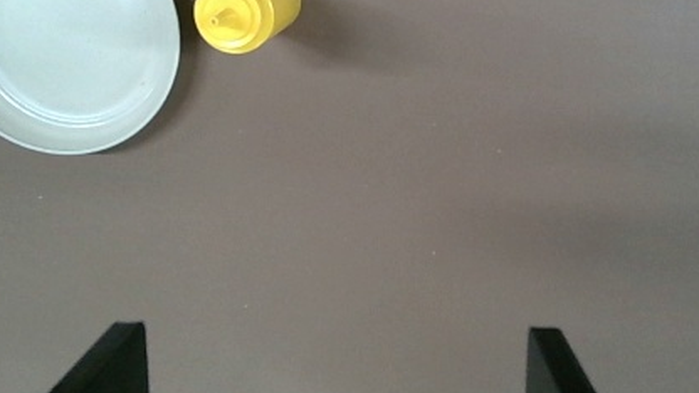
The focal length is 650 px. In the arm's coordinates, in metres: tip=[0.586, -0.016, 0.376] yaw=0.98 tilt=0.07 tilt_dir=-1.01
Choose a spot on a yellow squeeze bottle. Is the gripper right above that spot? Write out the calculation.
Yellow squeeze bottle: at (241, 9)
Where the gripper would land: (380, 96)
Offset right in the picture: about -0.075 m
Offset up in the picture: about 0.076 m
Picture right, in the arm's axes = (cos(yaw), sin(yaw)) = (cos(0.98), sin(0.98)) = (0.557, 0.830)
Picture up, in the arm's axes = (-sin(yaw), cos(yaw)) = (-0.830, 0.557)
Move = offset right * picture right + offset up * picture up = -0.075 * (0.557, 0.830) + 0.076 * (-0.830, 0.557) = (-0.105, -0.020) m
Target = tip + move = (0.586, -0.016) + (-0.105, -0.020) = (0.481, -0.036) m
Distance to move = sqrt((-0.105)^2 + (-0.020)^2) = 0.107 m
Lined up (within 0.02 m)? 0.107 >= 0.02, so no
